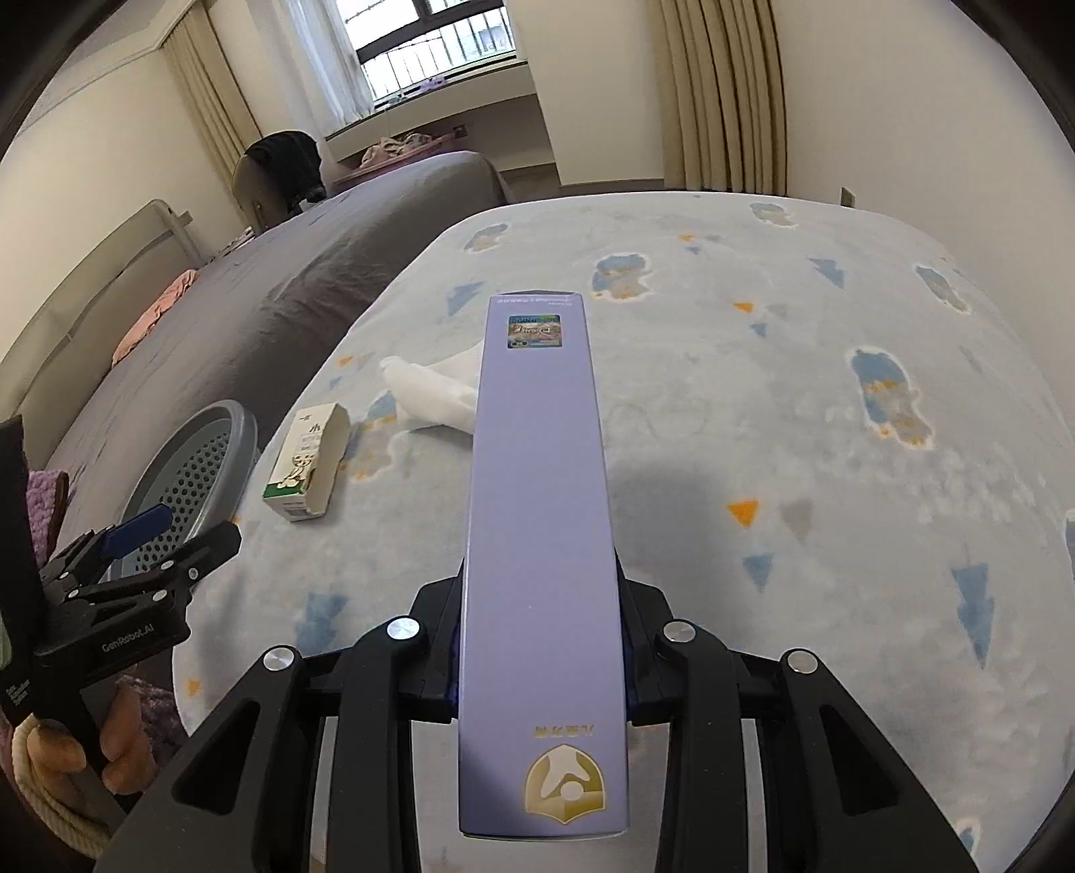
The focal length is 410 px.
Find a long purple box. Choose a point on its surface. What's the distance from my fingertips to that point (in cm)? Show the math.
Where the fingertips would meet: at (544, 572), depth ~ 12.9 cm
Long purple box: at (543, 734), depth ~ 6.3 cm
Ahead = object depth - fingertip depth = 6.3 - 12.9 = -6.6 cm
Right of the fingertips ~ -0.1 cm
Down from the fingertips ~ 1.4 cm
Distance = sqrt(ahead**2 + right**2 + down**2) = sqrt((-6.6)**2 + (-0.1)**2 + 1.4**2) = 6.7 cm
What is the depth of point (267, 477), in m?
0.28
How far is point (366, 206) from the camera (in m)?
0.70
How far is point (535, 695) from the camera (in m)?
0.07
